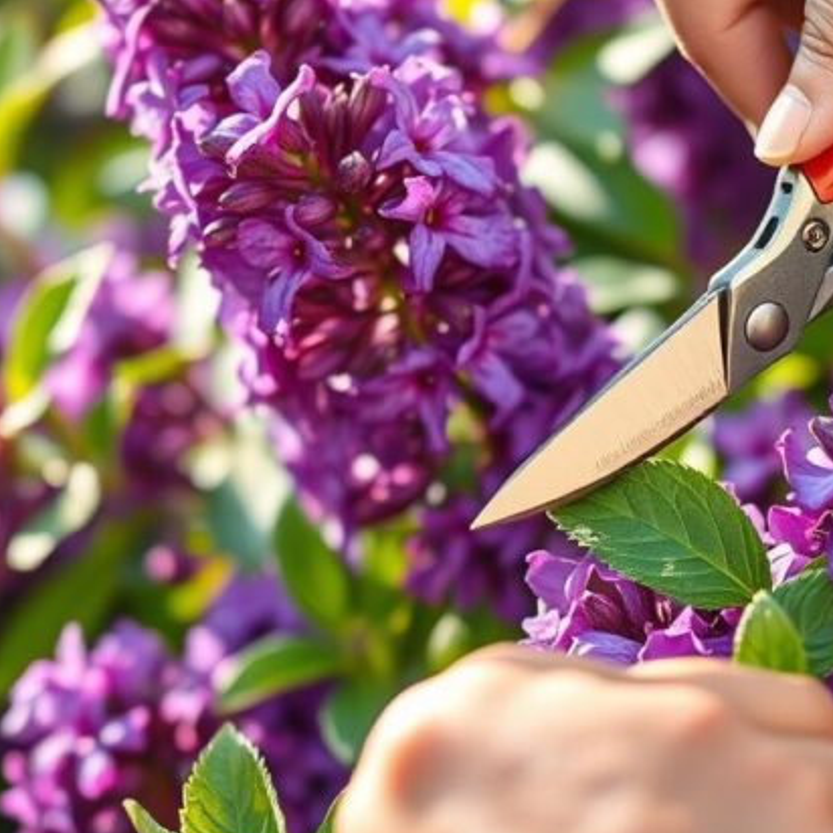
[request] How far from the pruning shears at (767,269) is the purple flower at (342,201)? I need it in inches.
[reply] 3.2
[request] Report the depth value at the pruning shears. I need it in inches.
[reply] 21.6
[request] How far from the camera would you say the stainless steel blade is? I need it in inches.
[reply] 21.1
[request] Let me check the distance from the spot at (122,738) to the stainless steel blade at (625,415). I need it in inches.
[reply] 5.8
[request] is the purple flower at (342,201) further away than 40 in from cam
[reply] nope
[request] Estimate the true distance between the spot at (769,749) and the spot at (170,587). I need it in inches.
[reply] 13.4
